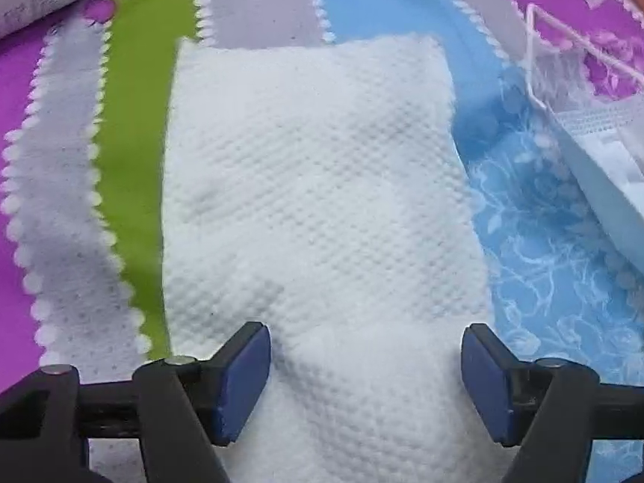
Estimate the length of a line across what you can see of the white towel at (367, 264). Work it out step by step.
Real size: about 10.7 cm
Edge pixels: (162, 273), (484, 259)
Apparent size = sqrt((484 - 162)^2 + (273 - 259)^2) = 322 px
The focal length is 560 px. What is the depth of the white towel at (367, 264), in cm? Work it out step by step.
Distance = focal length * real size / apparent size = 560 * 10.7 / 322 = 18.6 cm
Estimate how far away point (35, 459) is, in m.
0.060
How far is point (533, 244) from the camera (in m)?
0.209
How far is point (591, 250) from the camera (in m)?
0.209
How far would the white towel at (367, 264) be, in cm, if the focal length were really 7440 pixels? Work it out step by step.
Distance = focal length * real size / apparent size = 7440 * 10.7 / 322 = 247.2 cm
